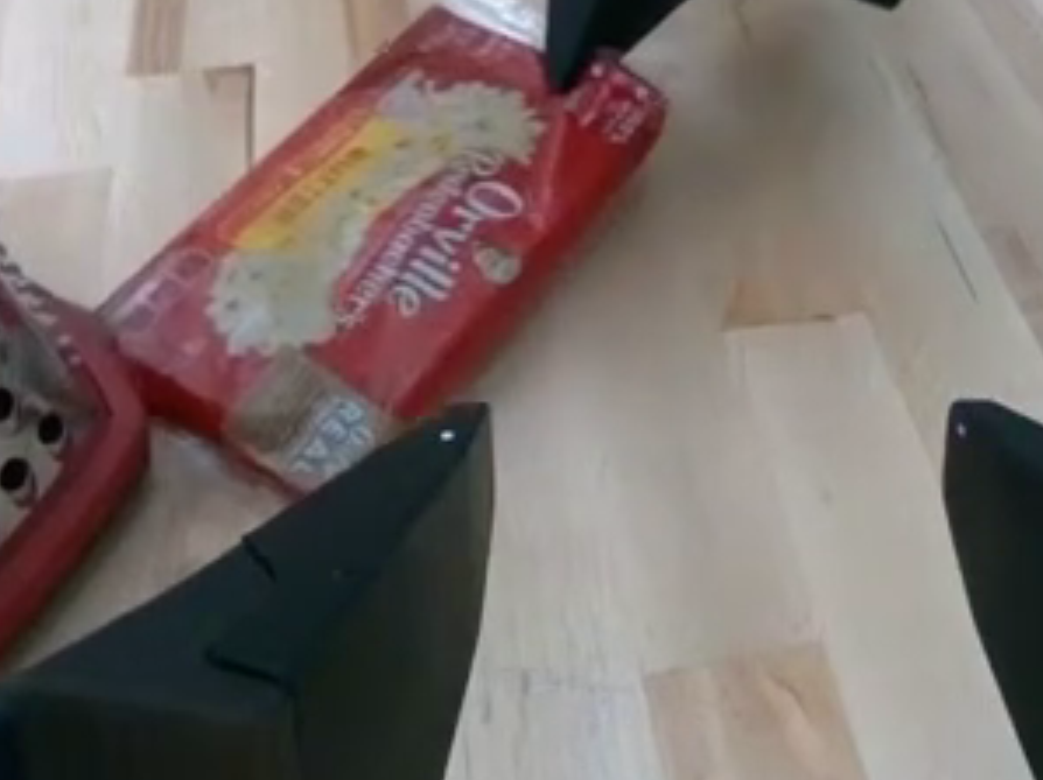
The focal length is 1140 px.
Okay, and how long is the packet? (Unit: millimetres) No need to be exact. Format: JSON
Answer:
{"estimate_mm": 140}
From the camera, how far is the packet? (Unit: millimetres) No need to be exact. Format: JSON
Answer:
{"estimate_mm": 311}
